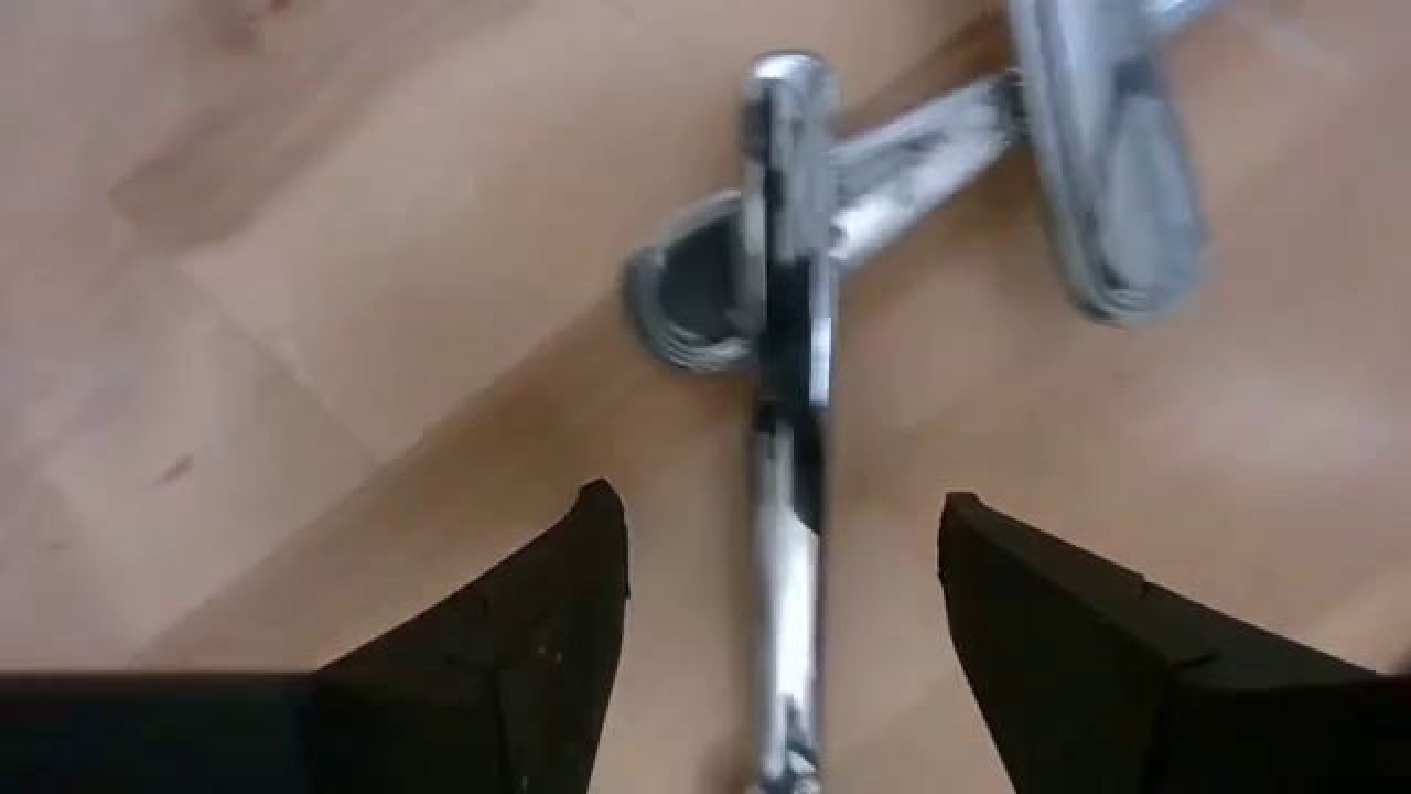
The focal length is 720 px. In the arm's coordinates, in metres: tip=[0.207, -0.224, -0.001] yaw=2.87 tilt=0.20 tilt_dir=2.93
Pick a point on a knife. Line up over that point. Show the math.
Knife: at (785, 486)
Where the gripper would land: (777, 528)
Gap right in the image ≈ -0.001 m
Gap up in the image ≈ 0.011 m
Image right, in the arm's axes = (cos(yaw), sin(yaw)) = (cos(2.87), sin(2.87)) = (-0.963, 0.268)
Image up, in the arm's axes = (-sin(yaw), cos(yaw)) = (-0.268, -0.963)
Move = gap right × image right + gap up × image up = -0.001 × (-0.963, 0.268) + 0.011 × (-0.268, -0.963) = (-0.002, -0.011) m
New position = tip + move = (0.207, -0.224) + (-0.002, -0.011) = (0.205, -0.235) m
Length of the move = √((-0.002)² + (-0.011)²) = 0.011 m
Lined up already (within 0.02 m)? 0.011 < 0.02, so yes
